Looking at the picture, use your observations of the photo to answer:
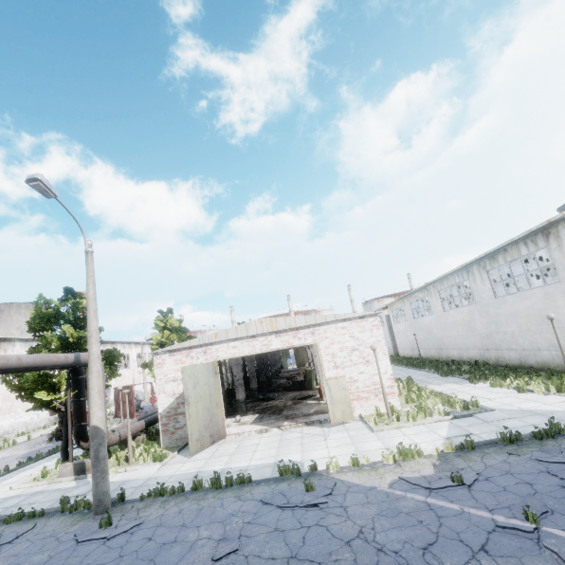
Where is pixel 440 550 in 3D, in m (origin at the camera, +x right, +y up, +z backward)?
(2.79, -4.76, -5.29)

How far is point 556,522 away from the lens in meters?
5.51

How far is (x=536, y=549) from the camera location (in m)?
4.97

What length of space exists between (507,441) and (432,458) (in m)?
2.36

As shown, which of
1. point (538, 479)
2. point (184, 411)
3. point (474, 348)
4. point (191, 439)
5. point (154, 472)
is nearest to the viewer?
point (538, 479)

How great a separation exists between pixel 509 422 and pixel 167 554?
38.4ft

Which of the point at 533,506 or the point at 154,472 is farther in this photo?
the point at 154,472

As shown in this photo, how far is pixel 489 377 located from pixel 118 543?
776 inches

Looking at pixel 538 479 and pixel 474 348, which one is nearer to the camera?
pixel 538 479

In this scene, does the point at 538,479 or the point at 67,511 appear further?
the point at 67,511

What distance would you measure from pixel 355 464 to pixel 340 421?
4916mm

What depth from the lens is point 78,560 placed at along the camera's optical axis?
6.72 m

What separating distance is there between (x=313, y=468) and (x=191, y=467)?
537 centimetres

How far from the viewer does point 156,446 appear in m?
14.8

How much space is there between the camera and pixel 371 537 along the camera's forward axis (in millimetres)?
5932

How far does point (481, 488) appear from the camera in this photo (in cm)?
702

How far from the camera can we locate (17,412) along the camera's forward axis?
29.8 meters

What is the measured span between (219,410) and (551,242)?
64.6 feet

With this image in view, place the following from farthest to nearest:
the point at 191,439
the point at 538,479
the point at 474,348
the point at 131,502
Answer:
the point at 474,348 → the point at 191,439 → the point at 131,502 → the point at 538,479

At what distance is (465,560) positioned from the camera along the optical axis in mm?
4962

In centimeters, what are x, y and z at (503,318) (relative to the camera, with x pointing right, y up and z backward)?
(1531, -256, -2126)

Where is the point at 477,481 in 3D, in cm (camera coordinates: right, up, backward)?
(476, -489, -738)

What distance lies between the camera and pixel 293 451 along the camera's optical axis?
11.7 meters
